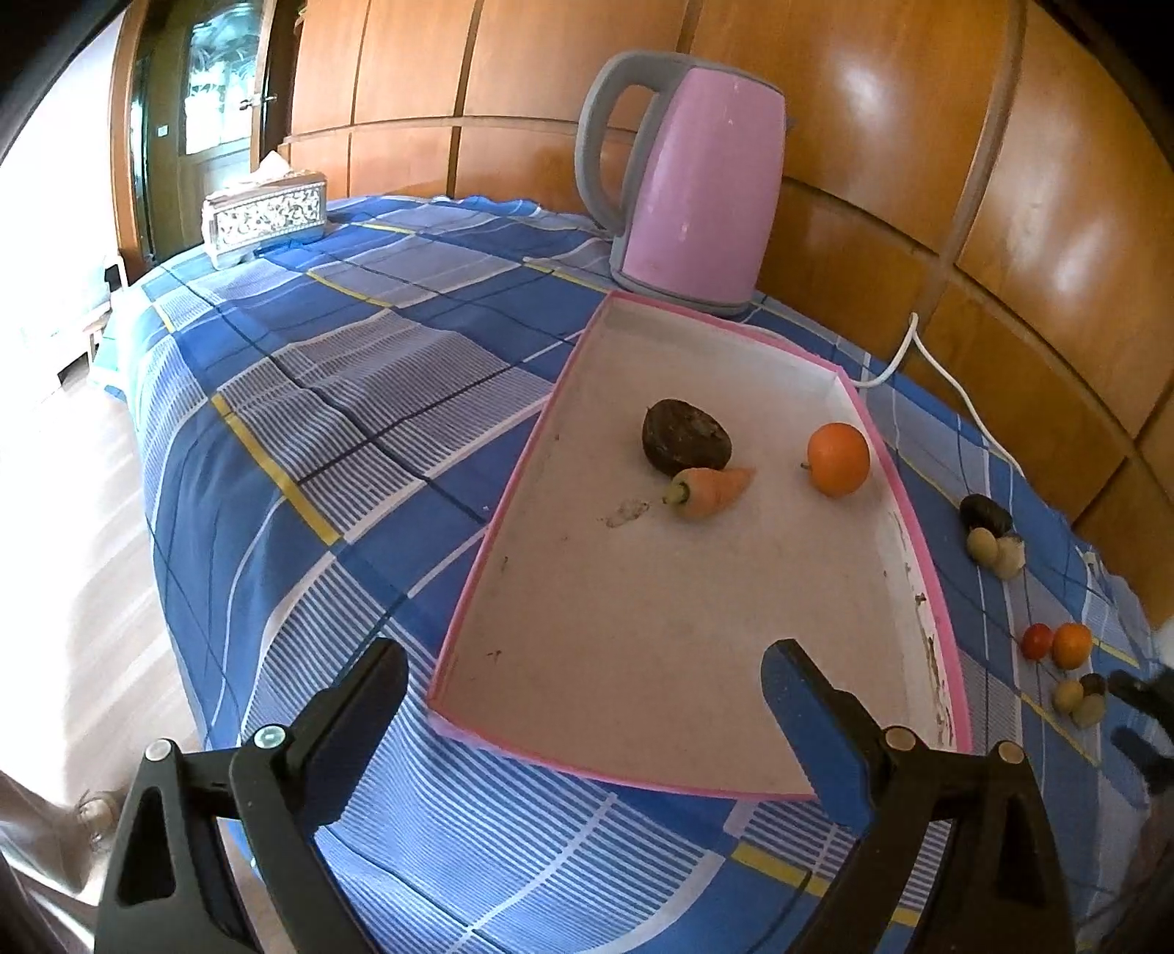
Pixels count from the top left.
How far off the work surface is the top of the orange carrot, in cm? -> 2.3 cm
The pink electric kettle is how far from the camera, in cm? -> 32.2 cm
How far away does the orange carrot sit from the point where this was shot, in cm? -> 18.0 cm
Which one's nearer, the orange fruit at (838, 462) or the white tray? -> the white tray
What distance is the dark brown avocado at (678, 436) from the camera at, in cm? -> 20.1 cm
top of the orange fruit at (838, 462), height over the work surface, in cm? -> 3.6 cm
